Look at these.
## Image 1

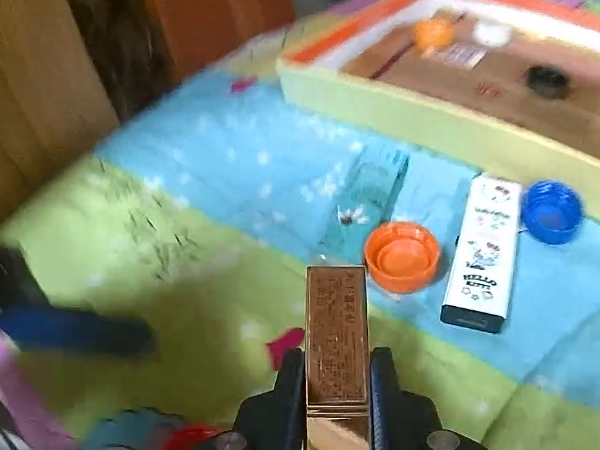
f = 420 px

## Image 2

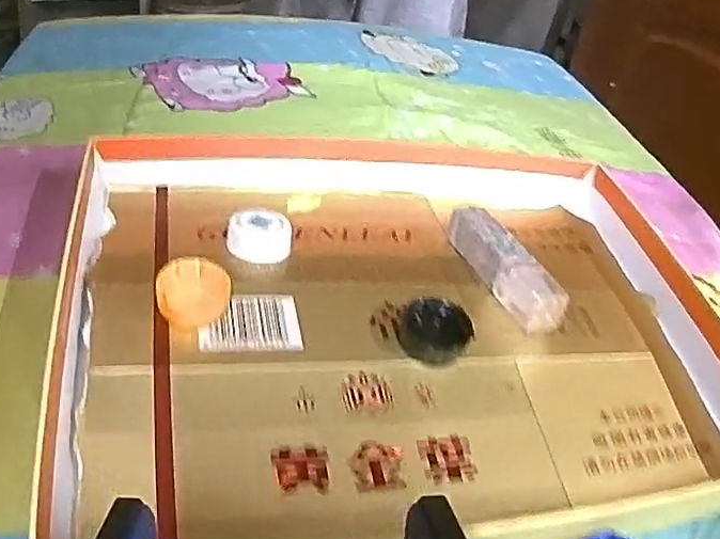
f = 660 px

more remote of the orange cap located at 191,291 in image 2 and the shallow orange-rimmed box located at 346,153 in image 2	the shallow orange-rimmed box
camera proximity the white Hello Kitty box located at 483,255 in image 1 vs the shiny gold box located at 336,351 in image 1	the shiny gold box
